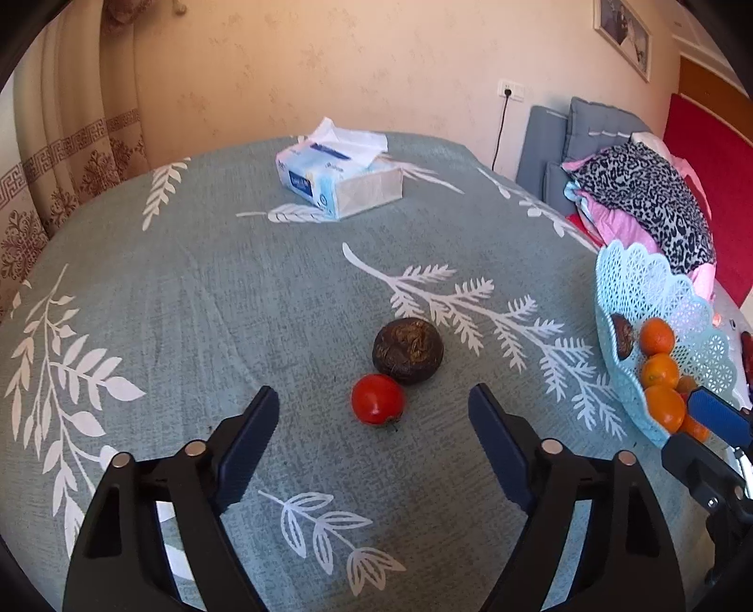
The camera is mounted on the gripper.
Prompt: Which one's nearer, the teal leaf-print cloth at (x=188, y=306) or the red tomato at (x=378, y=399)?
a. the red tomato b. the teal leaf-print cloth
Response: a. the red tomato

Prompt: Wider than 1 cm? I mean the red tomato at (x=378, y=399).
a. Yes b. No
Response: a. Yes

